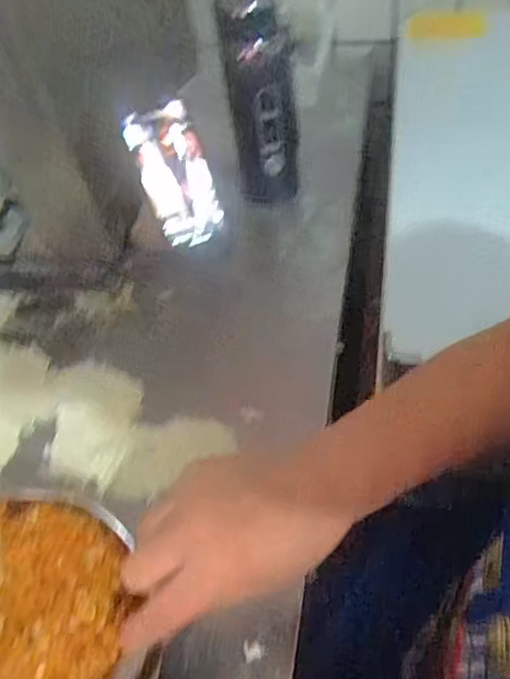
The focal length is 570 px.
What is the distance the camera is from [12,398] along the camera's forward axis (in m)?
0.583

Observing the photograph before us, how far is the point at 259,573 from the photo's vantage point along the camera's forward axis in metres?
0.286

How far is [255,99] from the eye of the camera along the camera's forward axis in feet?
2.148

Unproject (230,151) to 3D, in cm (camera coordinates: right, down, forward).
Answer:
(-2.7, -22.3, 72.4)

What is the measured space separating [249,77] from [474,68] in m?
0.425

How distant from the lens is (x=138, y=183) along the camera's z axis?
0.639 m

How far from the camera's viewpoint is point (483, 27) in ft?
2.539

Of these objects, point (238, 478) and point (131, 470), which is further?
point (131, 470)

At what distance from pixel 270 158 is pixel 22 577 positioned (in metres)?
0.525

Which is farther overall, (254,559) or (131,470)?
(131,470)

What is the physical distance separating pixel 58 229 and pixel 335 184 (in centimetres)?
32.0

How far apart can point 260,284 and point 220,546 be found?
16.31 inches

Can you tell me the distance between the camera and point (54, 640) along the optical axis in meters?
0.323

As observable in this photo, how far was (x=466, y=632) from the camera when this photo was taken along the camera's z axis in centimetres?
28.9

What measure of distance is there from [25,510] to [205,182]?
1.292 feet

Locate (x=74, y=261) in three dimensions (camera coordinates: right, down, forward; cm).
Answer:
(-21.0, -8.8, 70.2)

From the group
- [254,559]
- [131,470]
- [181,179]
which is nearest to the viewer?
[254,559]

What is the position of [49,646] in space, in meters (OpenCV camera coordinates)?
(-0.119, 0.179, 0.322)

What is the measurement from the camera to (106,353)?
0.660 m

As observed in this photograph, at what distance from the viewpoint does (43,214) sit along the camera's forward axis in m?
0.672

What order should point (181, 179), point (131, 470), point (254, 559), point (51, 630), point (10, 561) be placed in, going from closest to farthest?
point (254, 559)
point (51, 630)
point (10, 561)
point (131, 470)
point (181, 179)

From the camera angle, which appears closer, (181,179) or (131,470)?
(131,470)
